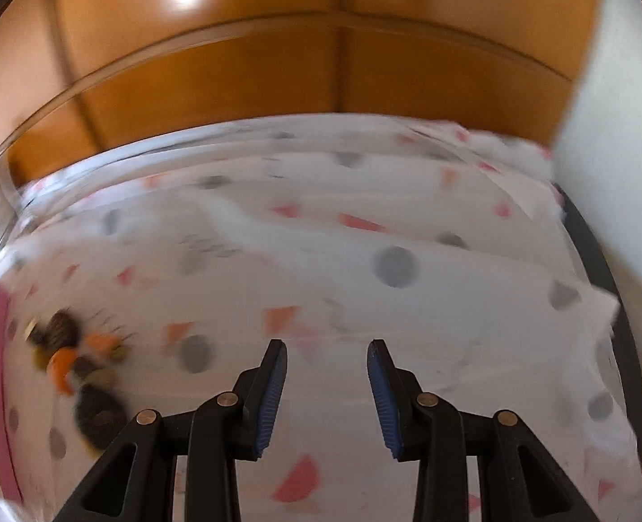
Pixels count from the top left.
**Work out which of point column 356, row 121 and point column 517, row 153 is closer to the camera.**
point column 517, row 153

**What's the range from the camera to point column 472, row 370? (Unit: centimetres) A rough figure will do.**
around 17 cm

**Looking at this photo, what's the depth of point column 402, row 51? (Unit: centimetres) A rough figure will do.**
around 25 cm

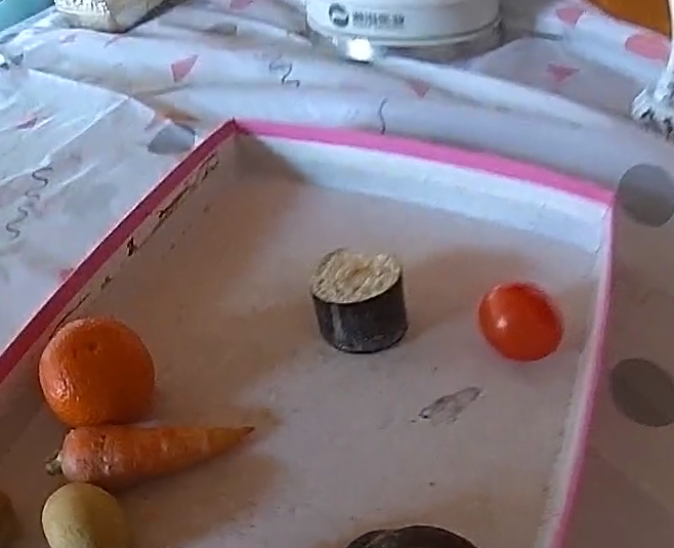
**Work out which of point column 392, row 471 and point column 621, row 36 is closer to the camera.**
point column 392, row 471

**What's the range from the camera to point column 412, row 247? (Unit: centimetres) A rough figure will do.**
around 27 cm

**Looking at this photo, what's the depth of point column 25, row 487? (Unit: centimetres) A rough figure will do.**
around 19 cm

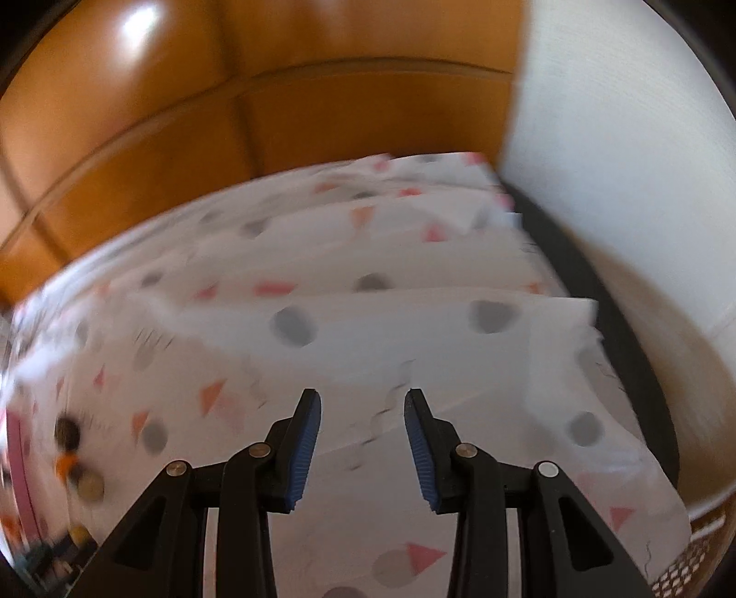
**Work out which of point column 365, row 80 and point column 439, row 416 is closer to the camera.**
point column 439, row 416

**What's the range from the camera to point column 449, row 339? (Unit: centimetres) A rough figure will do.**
around 18 cm

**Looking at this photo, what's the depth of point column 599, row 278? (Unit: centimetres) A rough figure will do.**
around 26 cm

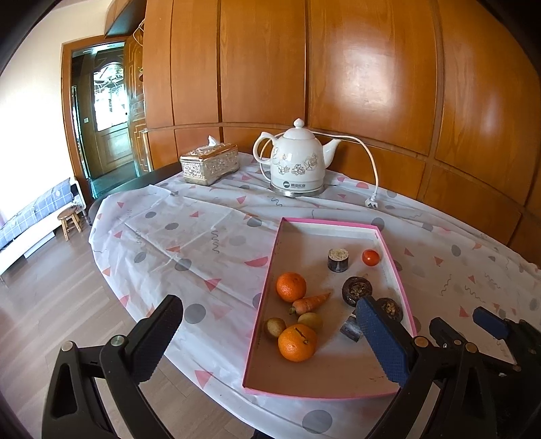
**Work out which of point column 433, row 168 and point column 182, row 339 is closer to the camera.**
point column 182, row 339

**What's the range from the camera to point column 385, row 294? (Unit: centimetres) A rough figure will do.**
around 26 cm

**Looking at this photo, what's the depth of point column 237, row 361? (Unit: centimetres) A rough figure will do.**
around 20 cm

